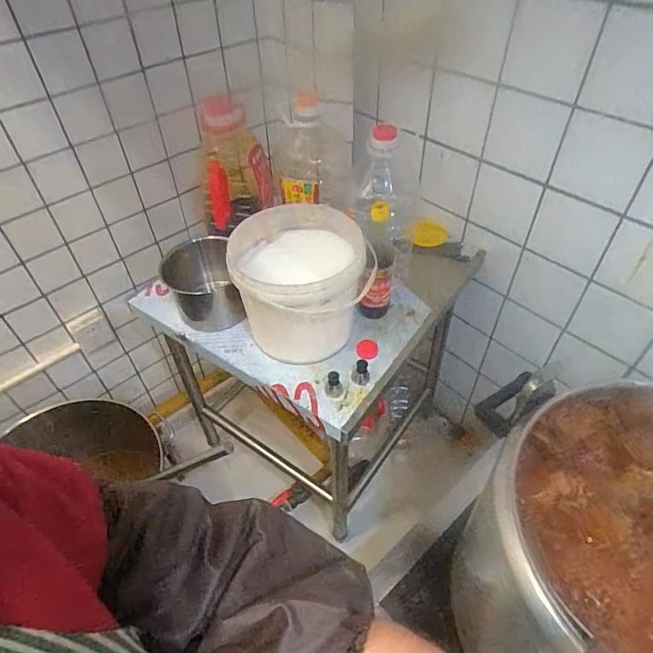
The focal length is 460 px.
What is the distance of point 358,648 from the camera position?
0.284m

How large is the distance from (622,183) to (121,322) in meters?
1.243

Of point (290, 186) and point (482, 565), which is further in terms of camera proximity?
point (290, 186)

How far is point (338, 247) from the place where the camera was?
0.957 meters

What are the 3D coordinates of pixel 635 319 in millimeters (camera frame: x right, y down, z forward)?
(621, -15, 939)

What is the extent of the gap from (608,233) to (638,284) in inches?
4.48

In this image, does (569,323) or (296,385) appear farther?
(569,323)

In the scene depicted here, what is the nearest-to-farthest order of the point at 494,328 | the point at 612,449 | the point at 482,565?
the point at 612,449 → the point at 482,565 → the point at 494,328

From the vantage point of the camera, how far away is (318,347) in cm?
87.0

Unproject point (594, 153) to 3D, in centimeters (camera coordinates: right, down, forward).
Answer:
(47.7, -30.8, 83.5)

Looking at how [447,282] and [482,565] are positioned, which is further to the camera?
[447,282]

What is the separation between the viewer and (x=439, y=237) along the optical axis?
1.148 metres

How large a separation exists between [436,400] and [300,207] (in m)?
0.857

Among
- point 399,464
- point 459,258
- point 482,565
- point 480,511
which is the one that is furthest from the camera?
point 399,464

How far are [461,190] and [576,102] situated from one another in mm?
299

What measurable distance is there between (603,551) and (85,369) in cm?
129.8

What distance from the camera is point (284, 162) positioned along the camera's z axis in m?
1.012

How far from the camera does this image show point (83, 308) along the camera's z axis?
1230 mm

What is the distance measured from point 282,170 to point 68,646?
37.81 inches

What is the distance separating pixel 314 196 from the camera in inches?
38.74

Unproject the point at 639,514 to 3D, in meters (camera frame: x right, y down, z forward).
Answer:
(0.409, 0.246, 0.611)

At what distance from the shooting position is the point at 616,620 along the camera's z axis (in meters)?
0.531

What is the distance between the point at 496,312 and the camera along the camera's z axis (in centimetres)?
123.9
